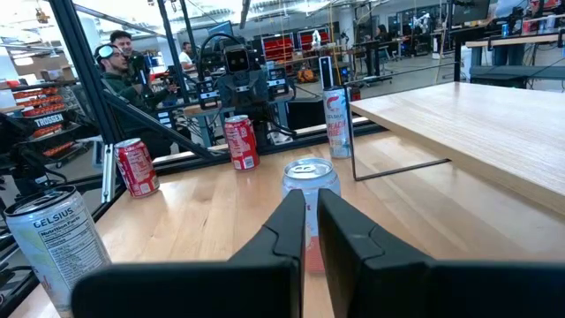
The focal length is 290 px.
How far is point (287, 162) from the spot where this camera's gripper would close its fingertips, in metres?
0.569

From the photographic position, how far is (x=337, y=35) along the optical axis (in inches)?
149.64

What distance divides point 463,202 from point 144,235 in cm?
49.9

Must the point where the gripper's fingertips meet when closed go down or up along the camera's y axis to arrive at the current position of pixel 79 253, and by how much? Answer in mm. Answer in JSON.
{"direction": "down", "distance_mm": 69}

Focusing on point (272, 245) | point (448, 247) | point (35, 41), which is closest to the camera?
point (272, 245)

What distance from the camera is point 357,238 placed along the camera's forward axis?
0.223ft

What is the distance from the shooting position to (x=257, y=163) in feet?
2.213

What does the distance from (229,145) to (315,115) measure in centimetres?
247.1

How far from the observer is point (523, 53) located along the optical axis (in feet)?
9.375

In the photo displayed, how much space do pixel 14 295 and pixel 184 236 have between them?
0.725 ft

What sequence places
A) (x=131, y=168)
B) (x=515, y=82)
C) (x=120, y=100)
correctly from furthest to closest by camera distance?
1. (x=515, y=82)
2. (x=120, y=100)
3. (x=131, y=168)

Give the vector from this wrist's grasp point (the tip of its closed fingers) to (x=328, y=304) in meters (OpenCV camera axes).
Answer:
(0.036, 0.127, 0.179)

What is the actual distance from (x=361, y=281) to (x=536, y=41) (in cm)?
354.8

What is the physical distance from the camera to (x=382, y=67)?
4.020 meters

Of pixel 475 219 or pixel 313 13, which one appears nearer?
pixel 475 219

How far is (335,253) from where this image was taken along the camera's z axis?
80 millimetres

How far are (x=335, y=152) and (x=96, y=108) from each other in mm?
567

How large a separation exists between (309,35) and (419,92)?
11.803ft

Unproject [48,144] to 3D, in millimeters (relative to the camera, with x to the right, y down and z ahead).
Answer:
(-601, -41, 727)

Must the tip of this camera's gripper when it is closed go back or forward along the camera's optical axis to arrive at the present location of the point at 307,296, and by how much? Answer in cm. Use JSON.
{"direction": "forward", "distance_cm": 19.3}

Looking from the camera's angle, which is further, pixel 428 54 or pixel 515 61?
pixel 428 54

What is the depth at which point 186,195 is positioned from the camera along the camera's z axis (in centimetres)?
60.1

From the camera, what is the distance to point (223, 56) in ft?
1.900

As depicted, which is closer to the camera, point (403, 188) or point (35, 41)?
point (403, 188)

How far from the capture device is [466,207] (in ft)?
1.304

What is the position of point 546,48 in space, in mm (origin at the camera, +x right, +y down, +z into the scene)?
(2520, -1075, 2732)

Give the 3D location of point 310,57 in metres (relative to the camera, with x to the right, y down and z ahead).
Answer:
(0.333, -1.256, 3.519)
